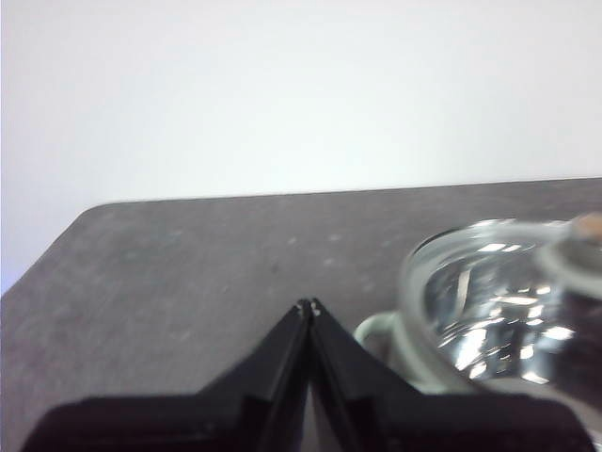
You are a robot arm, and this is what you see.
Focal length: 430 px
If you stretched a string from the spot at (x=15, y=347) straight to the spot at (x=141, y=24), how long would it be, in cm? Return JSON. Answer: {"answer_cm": 49.3}
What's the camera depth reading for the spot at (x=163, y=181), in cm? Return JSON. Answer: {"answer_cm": 79.7}
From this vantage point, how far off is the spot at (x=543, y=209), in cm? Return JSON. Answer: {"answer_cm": 71.1}
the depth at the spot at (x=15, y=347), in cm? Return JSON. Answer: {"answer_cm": 45.3}
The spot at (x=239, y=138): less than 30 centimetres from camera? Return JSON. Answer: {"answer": false}
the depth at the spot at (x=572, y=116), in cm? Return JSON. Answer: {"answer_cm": 81.8}
